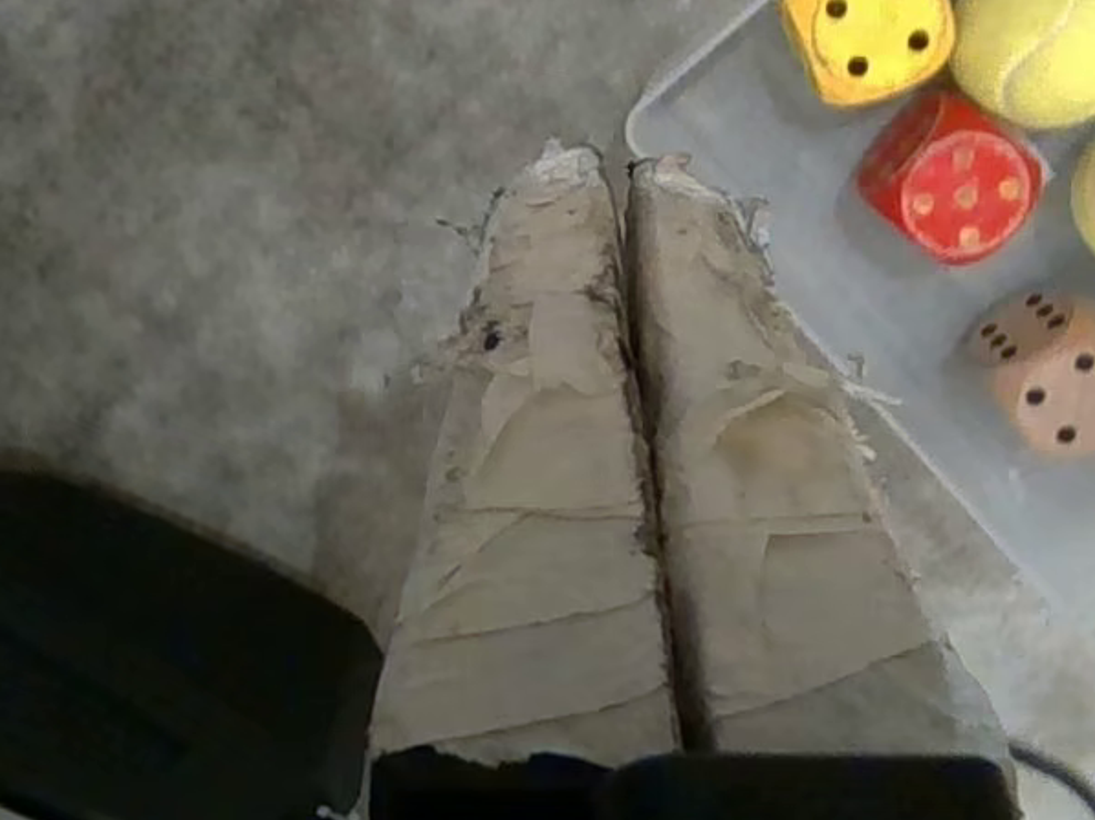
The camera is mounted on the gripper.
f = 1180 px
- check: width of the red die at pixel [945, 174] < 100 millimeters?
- yes
